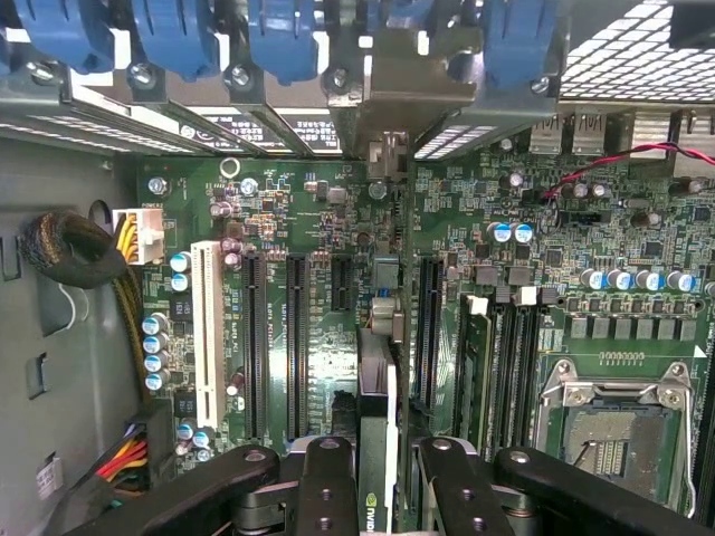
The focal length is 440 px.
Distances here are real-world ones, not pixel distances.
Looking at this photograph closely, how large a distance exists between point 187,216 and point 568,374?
196 millimetres

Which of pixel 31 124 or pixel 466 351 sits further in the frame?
pixel 466 351

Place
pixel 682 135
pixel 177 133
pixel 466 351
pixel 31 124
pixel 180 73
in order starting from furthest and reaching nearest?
1. pixel 466 351
2. pixel 682 135
3. pixel 177 133
4. pixel 31 124
5. pixel 180 73

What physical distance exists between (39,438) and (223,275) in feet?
0.301

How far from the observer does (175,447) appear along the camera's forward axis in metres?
0.212

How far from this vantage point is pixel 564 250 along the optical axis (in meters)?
0.203

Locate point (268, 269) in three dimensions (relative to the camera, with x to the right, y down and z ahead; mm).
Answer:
(-41, -2, 206)

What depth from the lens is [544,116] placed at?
0.301 ft

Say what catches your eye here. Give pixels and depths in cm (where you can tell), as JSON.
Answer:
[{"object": "green motherboard", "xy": [559, 256], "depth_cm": 20.3}, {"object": "CPU socket", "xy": [619, 430], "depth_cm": 21.5}, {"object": "gpu", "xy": [378, 379]}]

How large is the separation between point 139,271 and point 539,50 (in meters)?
0.189

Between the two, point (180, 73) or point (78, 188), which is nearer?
point (180, 73)

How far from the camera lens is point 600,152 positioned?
7.12 inches

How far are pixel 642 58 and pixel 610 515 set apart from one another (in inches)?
4.27

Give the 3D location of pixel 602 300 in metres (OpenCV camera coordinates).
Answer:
(0.116, 0.013, 0.206)

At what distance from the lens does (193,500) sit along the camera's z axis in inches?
3.22

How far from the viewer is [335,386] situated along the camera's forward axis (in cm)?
21.3

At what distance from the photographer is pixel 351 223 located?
0.202 meters

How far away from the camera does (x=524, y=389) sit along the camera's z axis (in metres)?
0.212
